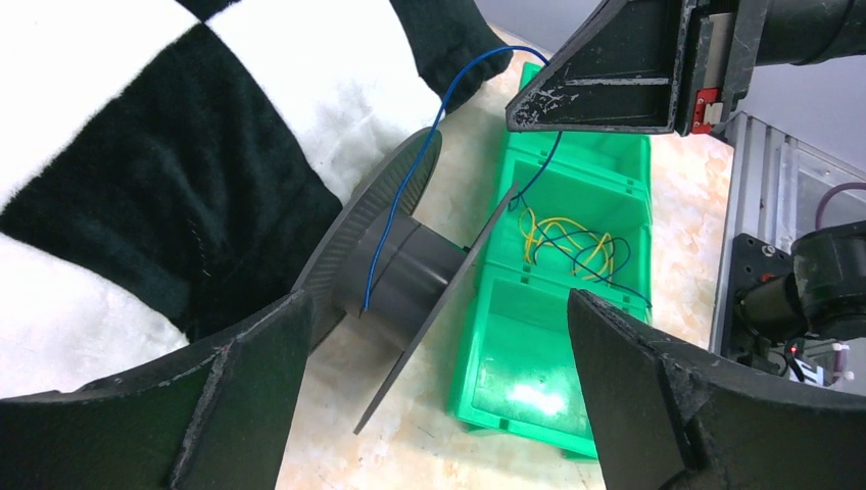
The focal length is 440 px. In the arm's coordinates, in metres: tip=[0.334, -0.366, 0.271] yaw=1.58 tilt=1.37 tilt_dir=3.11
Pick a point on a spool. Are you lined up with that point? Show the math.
Spool: pixel (422, 267)
Where the gripper would land, going straight down: (389, 408)
Offset right in the picture ~ 0.009 m
Offset up in the picture ~ 0.067 m
Picture right, in the arm's axes = (cos(yaw), sin(yaw)) = (cos(1.58), sin(1.58)) = (-0.009, 1.000)
Picture up, in the arm's axes = (-sin(yaw), cos(yaw)) = (-1.000, -0.009)
Move = offset right * picture right + offset up * picture up = 0.009 * (-0.009, 1.000) + 0.067 * (-1.000, -0.009) = (-0.067, 0.008) m
Goal = tip + move = (0.334, -0.366) + (-0.067, 0.008) = (0.267, -0.358) m
Length of the move = sqrt((-0.067)**2 + 0.008**2) = 0.067 m
Lined up (within 0.02 m)? 0.067 >= 0.02, so no
